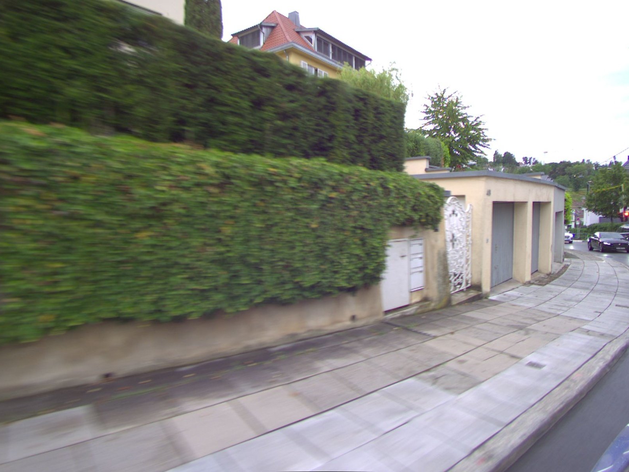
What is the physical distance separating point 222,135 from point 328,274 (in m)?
2.01

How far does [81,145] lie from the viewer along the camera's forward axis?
10.3ft

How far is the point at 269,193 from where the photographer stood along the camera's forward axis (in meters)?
4.15

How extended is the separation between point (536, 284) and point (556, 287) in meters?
0.47

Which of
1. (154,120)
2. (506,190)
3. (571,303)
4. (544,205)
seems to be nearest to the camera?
(154,120)

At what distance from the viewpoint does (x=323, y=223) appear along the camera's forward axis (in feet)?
15.3

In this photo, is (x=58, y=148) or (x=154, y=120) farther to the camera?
(x=154, y=120)

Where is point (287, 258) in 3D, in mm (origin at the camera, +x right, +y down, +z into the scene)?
(-290, 237, 4264)

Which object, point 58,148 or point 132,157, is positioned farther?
point 132,157

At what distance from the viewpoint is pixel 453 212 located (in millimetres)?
7607

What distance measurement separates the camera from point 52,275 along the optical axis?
3019 millimetres

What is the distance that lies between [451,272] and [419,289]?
7.84ft

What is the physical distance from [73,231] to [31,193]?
37 centimetres

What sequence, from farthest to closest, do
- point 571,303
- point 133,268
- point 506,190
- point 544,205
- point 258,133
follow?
1. point 544,205
2. point 506,190
3. point 571,303
4. point 258,133
5. point 133,268

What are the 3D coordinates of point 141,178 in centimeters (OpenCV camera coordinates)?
(-147, -47, 337)

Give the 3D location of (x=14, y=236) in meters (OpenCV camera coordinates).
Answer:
(-2.17, 0.00, 2.90)

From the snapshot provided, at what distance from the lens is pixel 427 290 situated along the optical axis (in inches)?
260

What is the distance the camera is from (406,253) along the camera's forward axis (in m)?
6.17

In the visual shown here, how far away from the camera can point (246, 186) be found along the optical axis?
3.95 m

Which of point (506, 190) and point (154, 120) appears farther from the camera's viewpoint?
point (506, 190)

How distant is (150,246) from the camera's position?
3435mm

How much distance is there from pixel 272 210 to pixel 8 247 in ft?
7.18

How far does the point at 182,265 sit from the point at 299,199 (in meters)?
1.49
